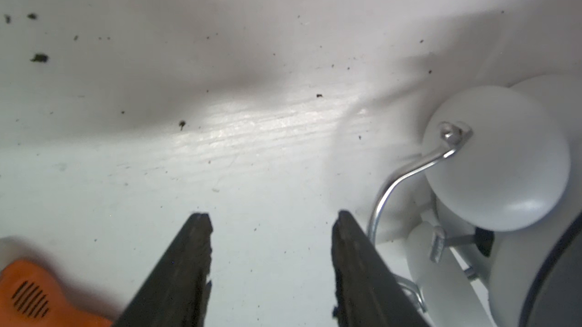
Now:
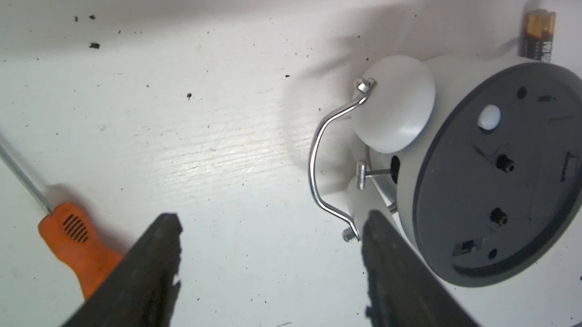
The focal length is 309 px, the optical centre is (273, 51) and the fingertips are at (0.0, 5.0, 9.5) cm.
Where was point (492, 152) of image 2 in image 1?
out of view
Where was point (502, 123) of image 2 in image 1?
out of view
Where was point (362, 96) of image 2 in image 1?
[448, 148]
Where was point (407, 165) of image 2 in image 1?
[514, 251]
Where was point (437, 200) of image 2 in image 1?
[559, 303]
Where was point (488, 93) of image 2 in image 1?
out of view
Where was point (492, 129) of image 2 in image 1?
out of view
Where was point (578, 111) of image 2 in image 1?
out of view
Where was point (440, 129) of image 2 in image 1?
[579, 215]
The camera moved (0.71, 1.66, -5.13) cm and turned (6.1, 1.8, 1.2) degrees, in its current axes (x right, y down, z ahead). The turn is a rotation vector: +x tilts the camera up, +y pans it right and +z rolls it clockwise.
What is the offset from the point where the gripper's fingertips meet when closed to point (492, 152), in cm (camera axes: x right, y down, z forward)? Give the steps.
In image 1: out of view, so can't triangulate
Depth by eye ≈ 14.6 cm
Right of the camera ≈ 10.4 cm
Down from the camera ≈ 4.5 cm
From the fingertips = (right, down, depth) - fingertips = (10.4, 4.5, 14.6) - (0.0, 5.0, 9.5) = (10.4, -0.5, 5.1) cm
Between the fingers? no
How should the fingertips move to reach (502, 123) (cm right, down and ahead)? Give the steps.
In image 1: out of view, so can't triangulate
Depth by eye ≈ 14.3 cm
Right of the camera ≈ 10.7 cm
Down from the camera ≈ 3.1 cm
From the fingertips = (right, down, depth) - fingertips = (10.7, 3.1, 14.3) - (0.0, 5.0, 9.5) = (10.7, -1.9, 4.8) cm
Between the fingers? no
